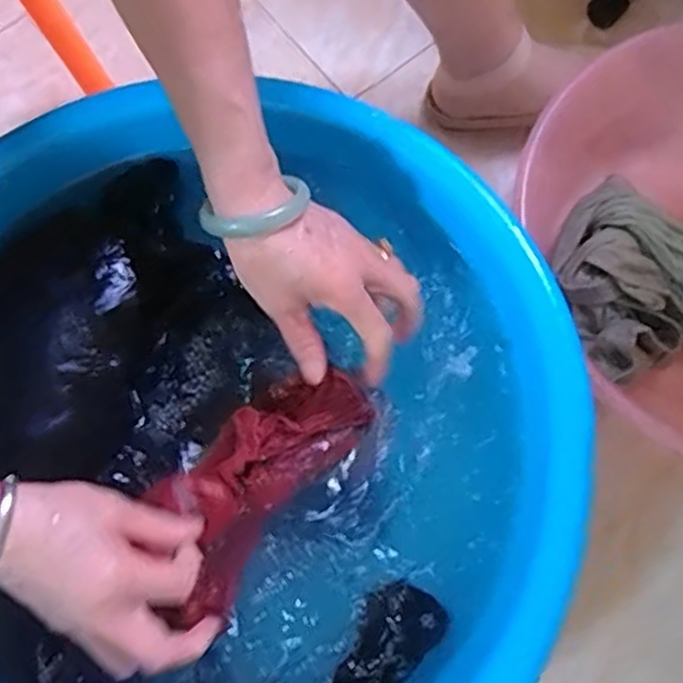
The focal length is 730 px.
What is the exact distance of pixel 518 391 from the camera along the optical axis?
0.480m

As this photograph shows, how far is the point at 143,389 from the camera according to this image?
19.96 inches

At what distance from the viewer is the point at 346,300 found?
0.444 metres

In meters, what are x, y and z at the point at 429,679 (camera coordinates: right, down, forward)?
(0.055, 0.204, 0.459)

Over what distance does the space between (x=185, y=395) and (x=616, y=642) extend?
387mm

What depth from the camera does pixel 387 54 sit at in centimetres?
70.3

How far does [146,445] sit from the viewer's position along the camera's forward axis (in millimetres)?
501

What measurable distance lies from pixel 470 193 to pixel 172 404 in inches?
9.87

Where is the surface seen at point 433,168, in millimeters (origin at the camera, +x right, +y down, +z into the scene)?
(64, -121, 492)

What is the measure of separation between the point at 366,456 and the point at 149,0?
306 millimetres

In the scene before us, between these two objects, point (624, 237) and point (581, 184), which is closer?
point (624, 237)

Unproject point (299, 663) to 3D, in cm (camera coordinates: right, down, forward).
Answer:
(-2.5, 19.5, 46.2)

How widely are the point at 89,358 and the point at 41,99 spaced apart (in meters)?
0.370

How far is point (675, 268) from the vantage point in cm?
57.5

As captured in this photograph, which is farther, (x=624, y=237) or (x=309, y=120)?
(x=624, y=237)

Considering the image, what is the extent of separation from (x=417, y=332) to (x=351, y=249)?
0.085 metres

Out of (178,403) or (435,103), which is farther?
(435,103)

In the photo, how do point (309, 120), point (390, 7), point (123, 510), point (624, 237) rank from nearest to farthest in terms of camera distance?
point (123, 510)
point (309, 120)
point (624, 237)
point (390, 7)

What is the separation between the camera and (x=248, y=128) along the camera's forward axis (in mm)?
395

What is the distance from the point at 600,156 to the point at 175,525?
477 millimetres

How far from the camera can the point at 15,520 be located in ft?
1.362

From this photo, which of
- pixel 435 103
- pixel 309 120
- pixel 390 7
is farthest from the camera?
pixel 390 7

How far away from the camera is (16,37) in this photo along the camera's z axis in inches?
28.75
